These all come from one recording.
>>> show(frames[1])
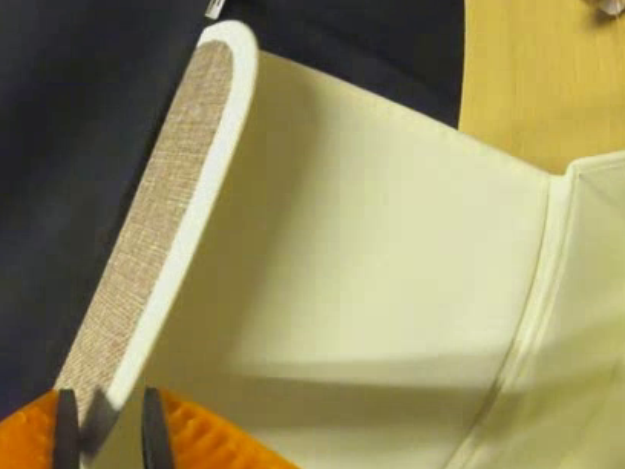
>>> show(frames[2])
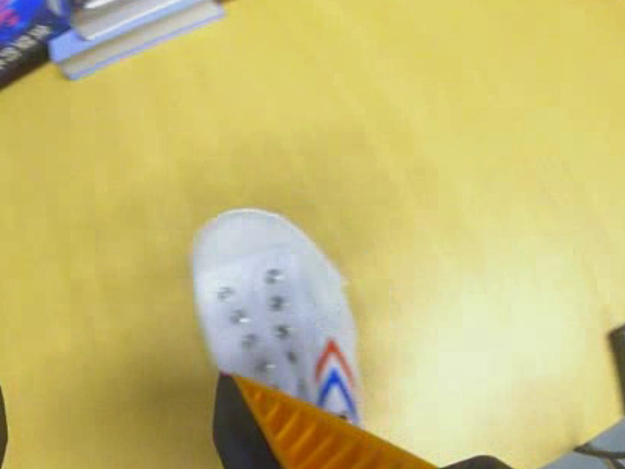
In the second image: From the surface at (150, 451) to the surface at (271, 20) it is thirty-nine centimetres.
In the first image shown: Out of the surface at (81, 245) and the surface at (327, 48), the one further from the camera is the surface at (327, 48).
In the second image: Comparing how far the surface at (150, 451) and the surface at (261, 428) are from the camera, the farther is the surface at (150, 451).
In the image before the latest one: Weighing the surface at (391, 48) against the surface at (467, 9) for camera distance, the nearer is the surface at (467, 9).
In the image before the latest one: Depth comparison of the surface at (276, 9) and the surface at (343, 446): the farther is the surface at (276, 9).
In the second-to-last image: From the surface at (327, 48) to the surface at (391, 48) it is twelve centimetres.
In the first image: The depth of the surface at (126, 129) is seventy-five centimetres.
